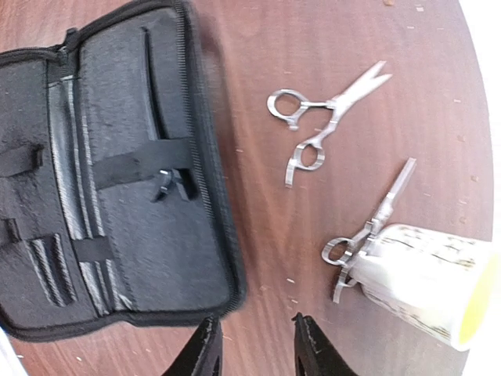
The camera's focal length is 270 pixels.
Which way should the camera pan to push the mug at column 432, row 277 further from the centre of the view, left or right?
1) left
2) right
Answer: 1
What sign is the mug at column 432, row 277's horizontal offset from centre if leftward counts as positive, negative or positive?
1) negative
2) positive
Answer: 1
